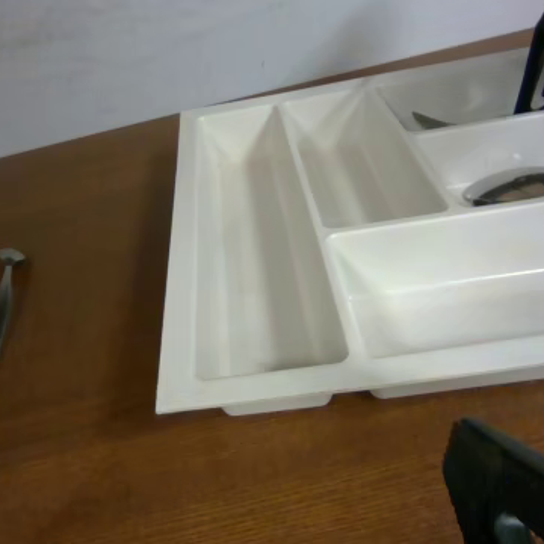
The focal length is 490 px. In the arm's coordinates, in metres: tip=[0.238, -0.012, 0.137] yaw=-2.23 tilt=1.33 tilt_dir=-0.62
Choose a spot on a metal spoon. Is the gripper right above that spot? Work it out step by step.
Metal spoon: at (12, 257)
Spot straight below the gripper: below the image
Error right in the image ~ -0.198 m
Error up in the image ~ 0.269 m
Image right, in the arm's axes = (cos(yaw), sin(yaw)) = (cos(-2.23), sin(-2.23)) = (-0.612, -0.790)
Image up, in the arm's axes = (-sin(yaw), cos(yaw)) = (0.790, -0.612)
Move = error right * image right + error up * image up = -0.198 * (-0.612, -0.790) + 0.269 * (0.790, -0.612) = (0.334, -0.008) m
Target = tip + move = (0.238, -0.012) + (0.334, -0.008) = (0.572, -0.020) m
Distance to move = sqrt(0.334**2 + (-0.008)**2) = 0.334 m
Lined up (within 0.02 m)? 0.334 >= 0.02, so no
